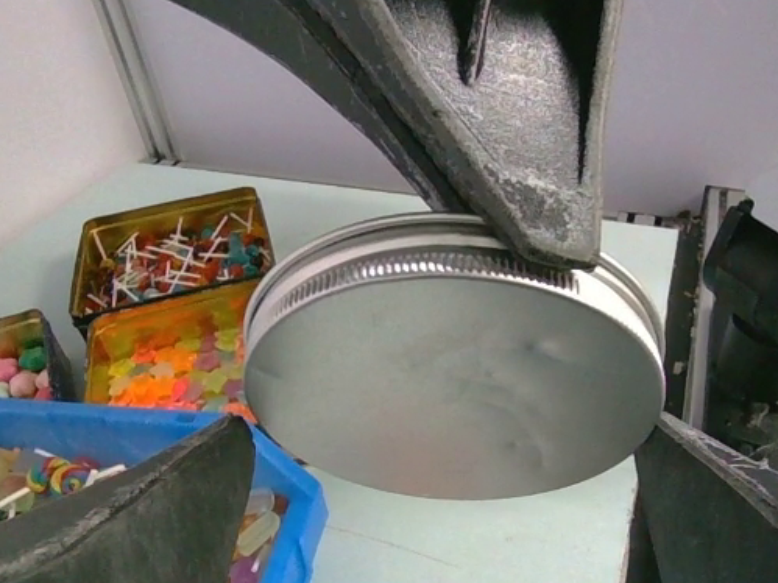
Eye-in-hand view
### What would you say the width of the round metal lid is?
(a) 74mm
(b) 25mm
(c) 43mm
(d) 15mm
a

